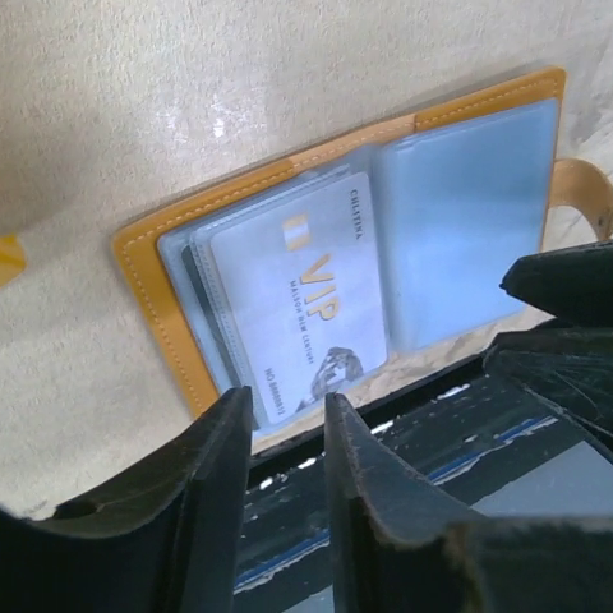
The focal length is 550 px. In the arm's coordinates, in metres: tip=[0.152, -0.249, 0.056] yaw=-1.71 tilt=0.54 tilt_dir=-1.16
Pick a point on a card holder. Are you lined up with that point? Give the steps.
Card holder: pixel (429, 141)
Going straight down, the gripper lands at: (235, 328)
Error right in the picture: about 0.069 m
Error up in the picture: about 0.052 m
Picture right, in the arm's axes = (cos(yaw), sin(yaw)) = (cos(-1.71), sin(-1.71)) = (-0.139, -0.990)
Picture up, in the arm's axes = (-sin(yaw), cos(yaw)) = (0.990, -0.139)
Move = error right * picture right + error up * picture up = 0.069 * (-0.139, -0.990) + 0.052 * (0.990, -0.139) = (0.042, -0.076) m
Goal = tip + move = (0.152, -0.249) + (0.042, -0.076) = (0.194, -0.325) m
Length of the move = sqrt(0.042^2 + (-0.076)^2) = 0.087 m
Lined up (within 0.02 m)? 0.087 >= 0.02, so no
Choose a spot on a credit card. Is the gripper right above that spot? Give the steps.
Credit card: pixel (294, 254)
Going straight down, the gripper lands at: (235, 328)
Error right in the picture: about 0.021 m
Error up in the picture: about 0.022 m
Picture right, in the arm's axes = (cos(yaw), sin(yaw)) = (cos(-1.71), sin(-1.71)) = (-0.139, -0.990)
Picture up, in the arm's axes = (-sin(yaw), cos(yaw)) = (0.990, -0.139)
Move = error right * picture right + error up * picture up = 0.021 * (-0.139, -0.990) + 0.022 * (0.990, -0.139) = (0.019, -0.024) m
Goal = tip + move = (0.152, -0.249) + (0.019, -0.024) = (0.171, -0.273) m
Length of the move = sqrt(0.019^2 + (-0.024)^2) = 0.031 m
Lined up (within 0.02 m)? 0.031 >= 0.02, so no
